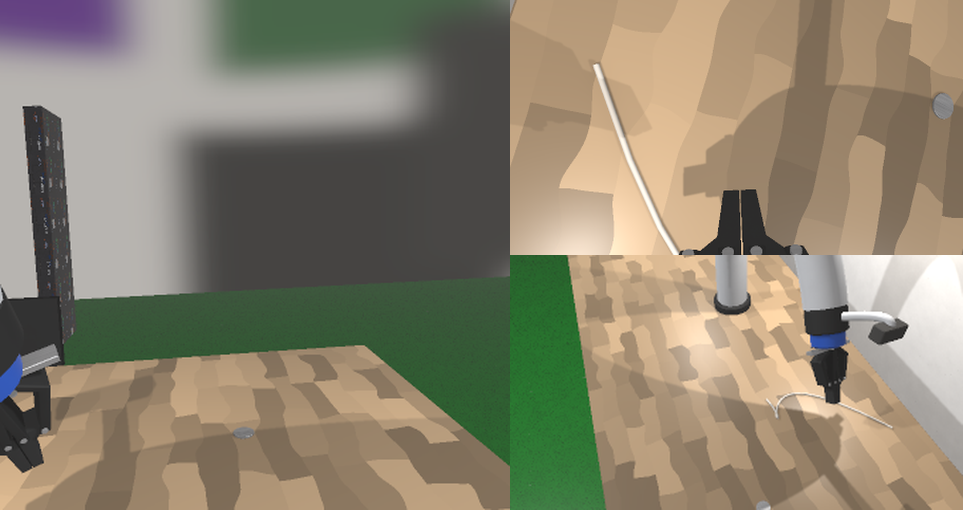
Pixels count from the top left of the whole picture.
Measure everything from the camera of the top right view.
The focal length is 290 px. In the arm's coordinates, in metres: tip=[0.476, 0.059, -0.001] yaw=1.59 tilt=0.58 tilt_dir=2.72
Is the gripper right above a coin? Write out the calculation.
Coin: pixel (943, 106)
Going straight down, the gripper lands at: (718, 189)
Error right in the image ~ 0.204 m
Error up in the image ~ 0.056 m
Image right, in the arm's axes = (cos(yaw), sin(yaw)) = (cos(1.59), sin(1.59)) = (-0.019, 1.000)
Image up, in the arm's axes = (-sin(yaw), cos(yaw)) = (-1.000, -0.019)
Move = error right * image right + error up * image up = 0.204 * (-0.019, 1.000) + 0.056 * (-1.000, -0.019) = (-0.060, 0.203) m
Target = tip + move = (0.476, 0.059) + (-0.060, 0.203) = (0.416, 0.262) m
Length of the move = sqrt((-0.060)**2 + 0.203**2) = 0.212 m
Lined up (within 0.02 m)? 0.212 >= 0.02, so no
